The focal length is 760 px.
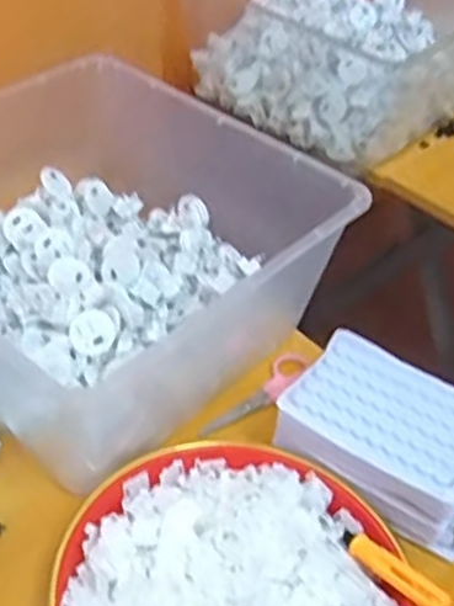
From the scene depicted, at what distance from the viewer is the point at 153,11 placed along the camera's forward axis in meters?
0.867

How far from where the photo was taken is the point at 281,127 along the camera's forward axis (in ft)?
2.858

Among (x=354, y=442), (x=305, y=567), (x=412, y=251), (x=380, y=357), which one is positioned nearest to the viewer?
(x=305, y=567)

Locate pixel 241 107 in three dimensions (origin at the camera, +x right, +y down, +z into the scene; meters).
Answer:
(0.016, -0.220, 0.883)

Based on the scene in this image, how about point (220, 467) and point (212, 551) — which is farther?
point (220, 467)

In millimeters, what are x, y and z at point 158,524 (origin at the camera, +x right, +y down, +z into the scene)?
(-44, 142, 484)

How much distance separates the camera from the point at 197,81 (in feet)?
2.976

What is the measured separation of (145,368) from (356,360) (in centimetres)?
15.4

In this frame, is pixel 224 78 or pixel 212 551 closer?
pixel 212 551

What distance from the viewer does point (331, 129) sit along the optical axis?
85.9 centimetres

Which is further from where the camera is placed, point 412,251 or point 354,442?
point 412,251

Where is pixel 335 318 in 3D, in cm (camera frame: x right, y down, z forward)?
(19.4, 2.9, 140.2)

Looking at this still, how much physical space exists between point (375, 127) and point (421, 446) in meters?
0.461

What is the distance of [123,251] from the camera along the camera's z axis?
61.9 cm

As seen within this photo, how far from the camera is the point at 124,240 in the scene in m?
0.631

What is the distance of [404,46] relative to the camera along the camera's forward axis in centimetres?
92.5

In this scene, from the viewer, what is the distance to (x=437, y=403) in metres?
0.543

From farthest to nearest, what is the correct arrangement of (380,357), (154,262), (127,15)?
(127,15) > (154,262) > (380,357)

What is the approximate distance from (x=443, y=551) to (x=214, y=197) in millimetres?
335

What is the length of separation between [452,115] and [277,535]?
63.1 centimetres

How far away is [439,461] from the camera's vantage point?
50.5cm

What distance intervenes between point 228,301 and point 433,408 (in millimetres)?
170

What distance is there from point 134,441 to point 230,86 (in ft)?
1.645
